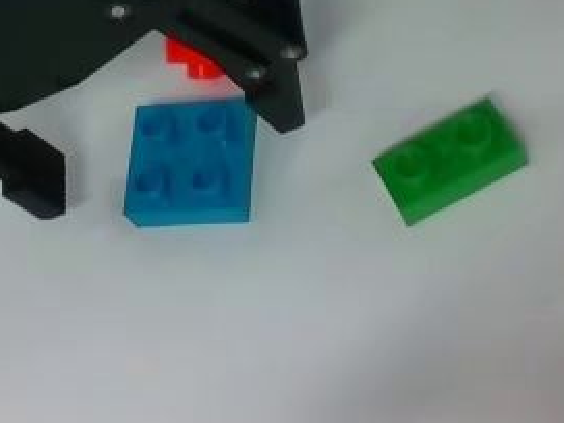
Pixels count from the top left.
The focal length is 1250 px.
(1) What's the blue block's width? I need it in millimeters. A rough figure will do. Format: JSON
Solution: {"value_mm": 32}
